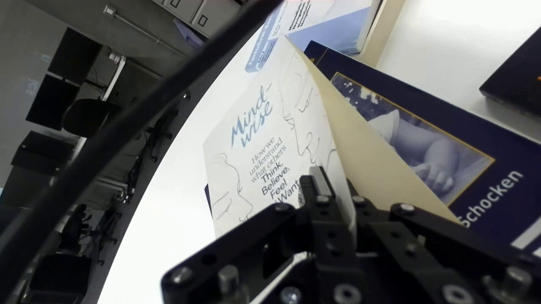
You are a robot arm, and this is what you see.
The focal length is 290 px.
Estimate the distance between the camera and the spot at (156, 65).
3.21 meters

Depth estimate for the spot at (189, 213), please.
0.47 meters

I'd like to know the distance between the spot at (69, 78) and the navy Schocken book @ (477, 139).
3.71 meters

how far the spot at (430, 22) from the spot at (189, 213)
0.41 meters

